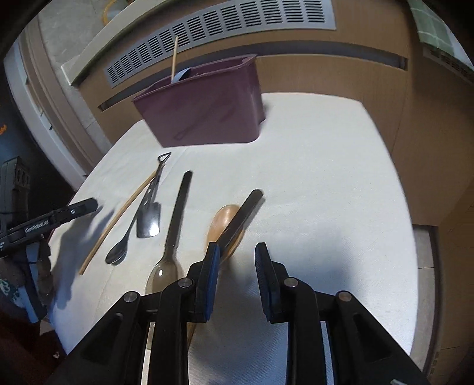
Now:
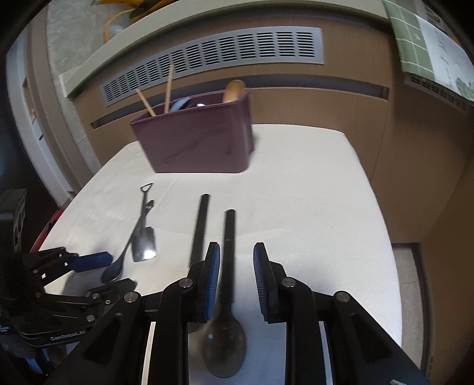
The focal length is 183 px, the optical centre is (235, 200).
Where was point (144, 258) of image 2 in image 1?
[149, 235]
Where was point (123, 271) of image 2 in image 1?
[127, 249]
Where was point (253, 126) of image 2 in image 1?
[264, 95]
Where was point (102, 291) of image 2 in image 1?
moved
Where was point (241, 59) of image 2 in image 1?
[246, 27]
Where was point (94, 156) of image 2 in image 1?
[105, 137]
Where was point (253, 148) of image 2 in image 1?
[264, 118]
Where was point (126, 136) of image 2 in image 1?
[135, 114]
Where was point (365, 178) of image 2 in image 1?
[384, 151]
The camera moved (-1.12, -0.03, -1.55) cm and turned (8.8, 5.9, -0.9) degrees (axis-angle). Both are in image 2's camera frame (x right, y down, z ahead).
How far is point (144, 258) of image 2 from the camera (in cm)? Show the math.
In image 1: (149, 235)
Lens distortion: too large to triangulate
Depth by eye ≈ 17.7 cm
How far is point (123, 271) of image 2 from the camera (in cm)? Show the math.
In image 1: (127, 249)
Lens distortion: too large to triangulate
Depth by eye ≈ 16.7 cm
